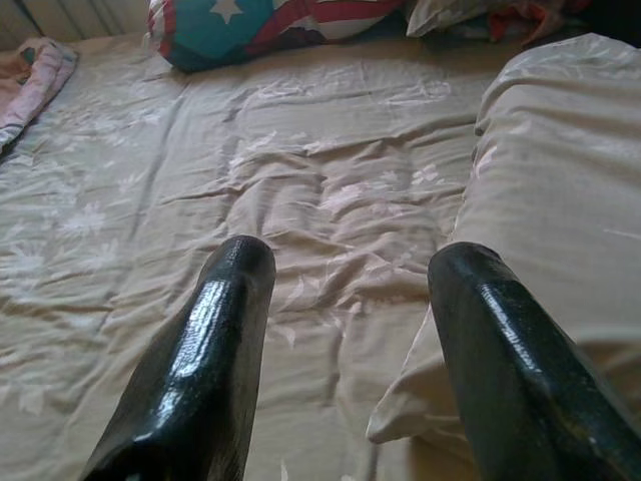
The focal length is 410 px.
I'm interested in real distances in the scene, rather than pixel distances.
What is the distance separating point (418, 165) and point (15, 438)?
619 mm

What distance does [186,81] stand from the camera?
39.07 inches

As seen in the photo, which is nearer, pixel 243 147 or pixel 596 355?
pixel 596 355

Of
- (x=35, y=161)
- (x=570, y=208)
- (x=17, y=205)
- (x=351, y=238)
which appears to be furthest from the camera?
(x=35, y=161)

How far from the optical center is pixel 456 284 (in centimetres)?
9.0

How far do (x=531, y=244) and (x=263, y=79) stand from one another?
76.0 centimetres

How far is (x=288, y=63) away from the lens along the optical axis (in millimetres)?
972

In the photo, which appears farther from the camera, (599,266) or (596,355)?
(599,266)

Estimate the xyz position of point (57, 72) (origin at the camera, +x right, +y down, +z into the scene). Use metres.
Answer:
(-0.697, -0.448, 1.061)

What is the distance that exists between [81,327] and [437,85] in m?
0.743

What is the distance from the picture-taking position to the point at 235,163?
0.721 m

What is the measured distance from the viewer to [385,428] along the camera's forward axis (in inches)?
12.18

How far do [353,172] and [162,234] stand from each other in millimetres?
314

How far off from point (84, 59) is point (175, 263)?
39.19 inches

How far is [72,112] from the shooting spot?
0.957 metres

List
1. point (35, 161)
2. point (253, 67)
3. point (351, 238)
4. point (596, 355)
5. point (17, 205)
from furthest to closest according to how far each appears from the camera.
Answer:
point (253, 67), point (35, 161), point (17, 205), point (351, 238), point (596, 355)

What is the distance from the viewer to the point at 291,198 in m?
0.630

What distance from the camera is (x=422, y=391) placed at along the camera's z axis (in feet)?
0.983

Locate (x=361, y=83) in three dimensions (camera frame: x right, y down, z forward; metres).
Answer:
(0.087, -0.335, 0.853)

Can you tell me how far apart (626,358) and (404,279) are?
0.237m

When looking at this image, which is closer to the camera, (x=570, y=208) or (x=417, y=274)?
(x=570, y=208)

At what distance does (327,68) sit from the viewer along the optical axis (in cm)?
92.5

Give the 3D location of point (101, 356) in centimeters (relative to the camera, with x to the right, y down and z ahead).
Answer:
(-25.6, 13.5, 46.9)
